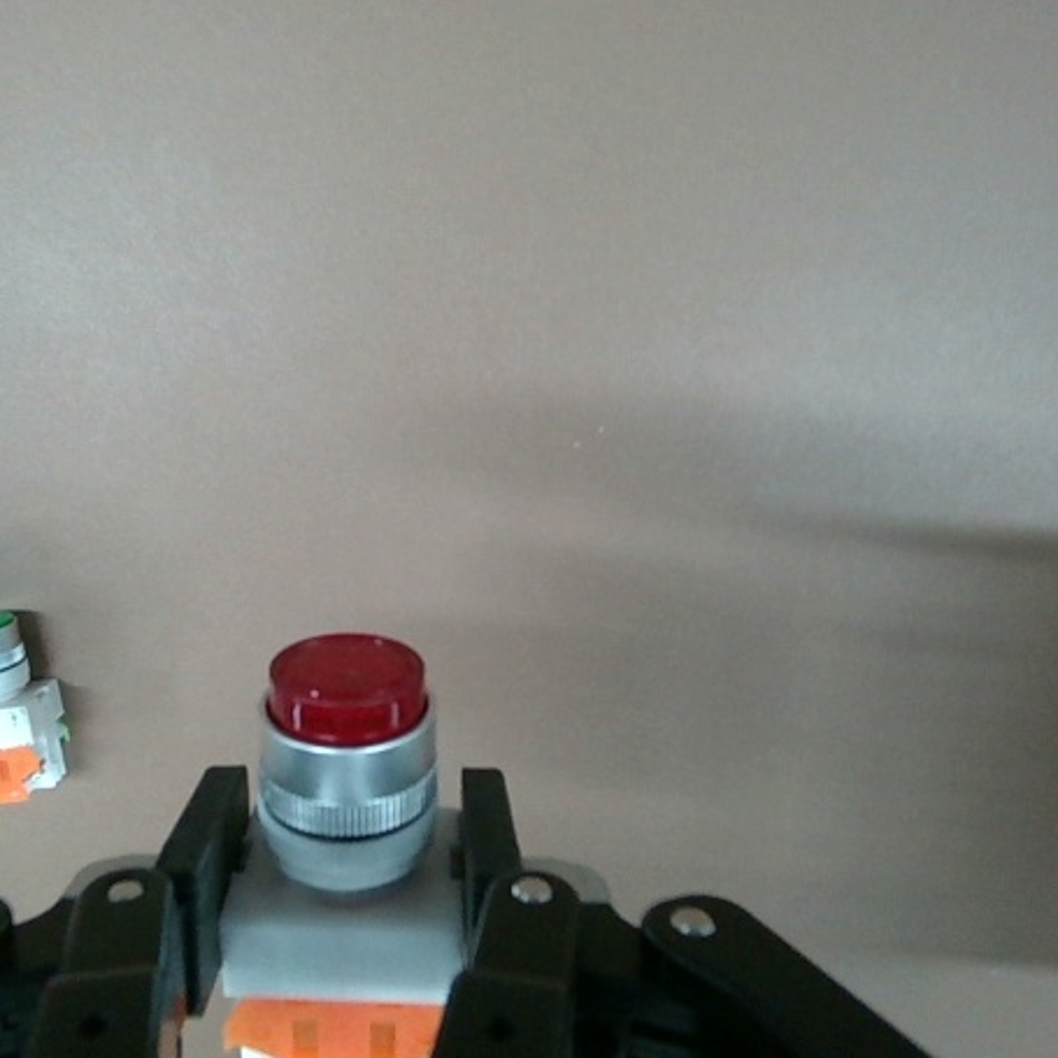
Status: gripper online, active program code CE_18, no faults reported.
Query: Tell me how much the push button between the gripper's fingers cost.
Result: I can't tell what it cost from the photo.
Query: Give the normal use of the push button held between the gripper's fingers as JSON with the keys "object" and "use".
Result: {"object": "push button", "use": "pressed by hand to switch or control an electrical device"}
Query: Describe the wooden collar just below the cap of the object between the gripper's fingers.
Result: The collar isn't wooden; it is silvery and metallic-looking, with a finely ridged band.
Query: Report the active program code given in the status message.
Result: The active program code is CE_18.
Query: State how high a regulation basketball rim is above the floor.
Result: A regulation basketball rim is 10 feet (about 3.05 metres) above the floor.
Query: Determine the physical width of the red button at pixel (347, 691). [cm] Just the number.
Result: 2.3
